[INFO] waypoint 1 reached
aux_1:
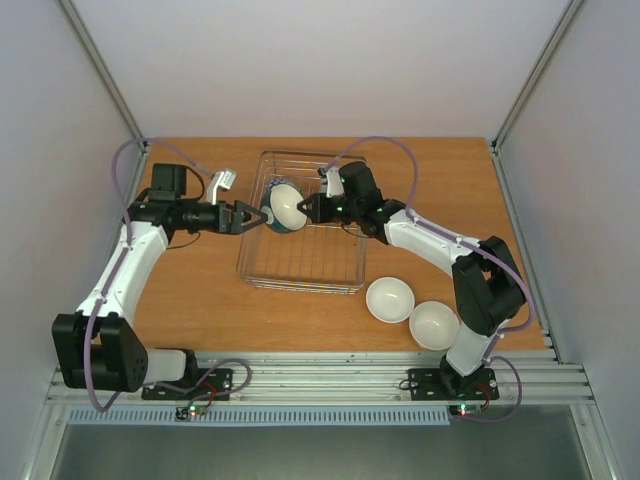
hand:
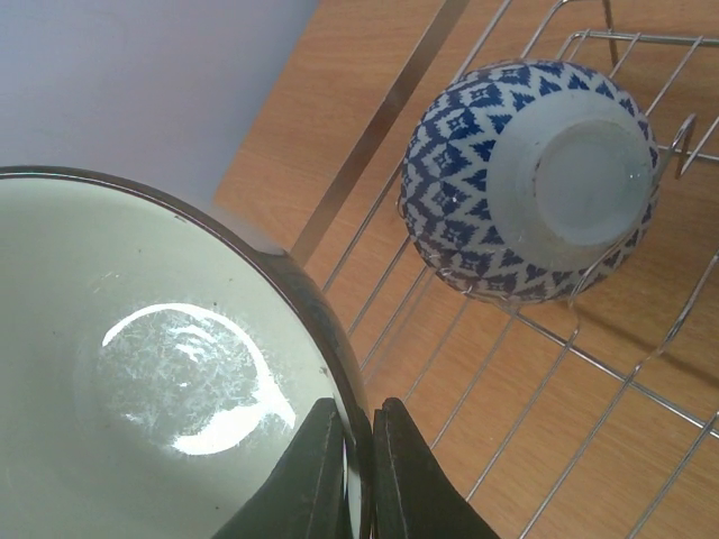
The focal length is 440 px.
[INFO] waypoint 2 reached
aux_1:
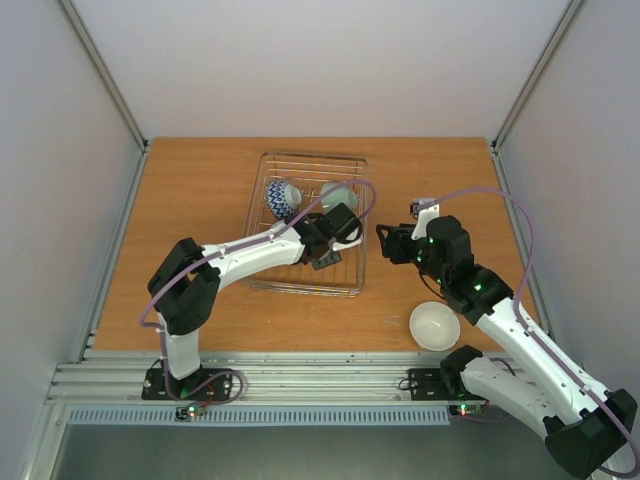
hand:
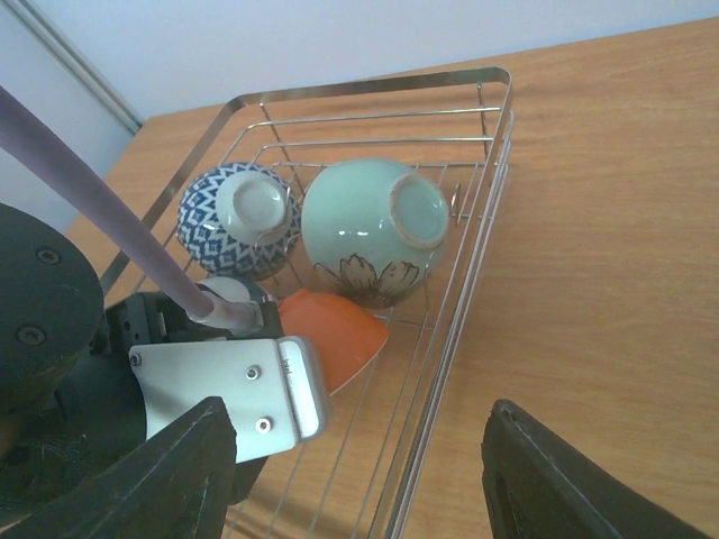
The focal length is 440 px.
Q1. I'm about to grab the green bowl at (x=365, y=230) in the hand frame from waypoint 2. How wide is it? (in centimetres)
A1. 10

